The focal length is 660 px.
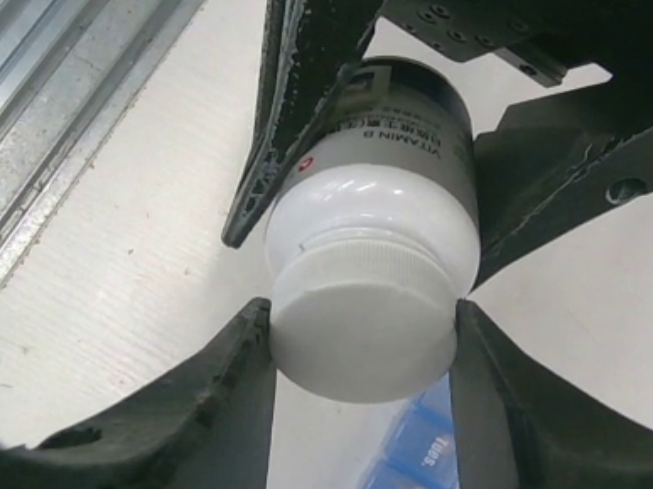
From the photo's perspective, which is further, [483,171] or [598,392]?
[598,392]

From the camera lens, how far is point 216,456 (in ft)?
0.290

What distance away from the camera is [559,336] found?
0.365m

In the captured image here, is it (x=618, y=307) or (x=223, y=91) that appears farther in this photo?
(x=618, y=307)

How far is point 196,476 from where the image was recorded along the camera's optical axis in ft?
0.257

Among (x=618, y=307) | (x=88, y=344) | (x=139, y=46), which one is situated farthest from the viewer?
(x=618, y=307)

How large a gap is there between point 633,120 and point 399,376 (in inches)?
2.90

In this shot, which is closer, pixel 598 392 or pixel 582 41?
pixel 582 41

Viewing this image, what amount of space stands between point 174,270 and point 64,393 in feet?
0.252

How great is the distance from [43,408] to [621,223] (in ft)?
1.076

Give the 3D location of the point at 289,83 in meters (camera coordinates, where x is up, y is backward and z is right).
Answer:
(0.035, -0.143, -0.008)

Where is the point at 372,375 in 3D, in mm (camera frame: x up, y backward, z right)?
(-28, -140, 10)

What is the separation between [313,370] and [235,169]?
0.728ft

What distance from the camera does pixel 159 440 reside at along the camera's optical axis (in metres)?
0.074

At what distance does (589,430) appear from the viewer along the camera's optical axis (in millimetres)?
76

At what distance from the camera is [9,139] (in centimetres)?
33.2

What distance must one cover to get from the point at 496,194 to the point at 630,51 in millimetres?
48

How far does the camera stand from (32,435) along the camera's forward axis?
0.316 meters

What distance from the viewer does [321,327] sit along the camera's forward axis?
0.131 meters

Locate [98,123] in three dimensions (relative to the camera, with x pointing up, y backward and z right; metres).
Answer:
(0.061, -0.340, -0.115)

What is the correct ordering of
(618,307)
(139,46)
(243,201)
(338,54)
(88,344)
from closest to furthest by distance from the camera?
(338,54)
(243,201)
(88,344)
(139,46)
(618,307)

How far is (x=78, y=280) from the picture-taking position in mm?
327

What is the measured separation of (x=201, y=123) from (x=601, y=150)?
24.5 centimetres
